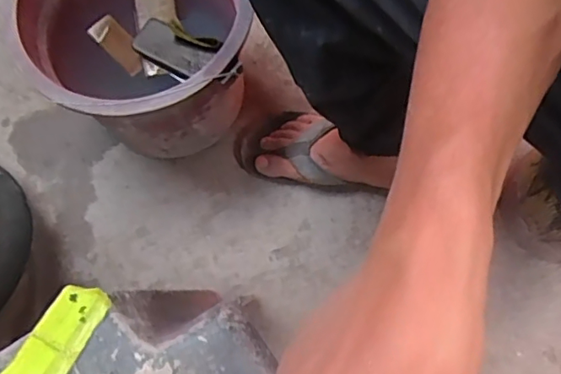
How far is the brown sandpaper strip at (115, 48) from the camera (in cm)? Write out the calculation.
Opposite edges: (95, 22), (143, 70)
Real span ~ 8.6 cm
Span in the image = sqrt((143 - 95)**2 + (70 - 22)**2) = 68 px
Focal length ~ 540 px
Depth = focal length * real span / span in the image = 540 * 8.6 / 68 = 68.3 cm
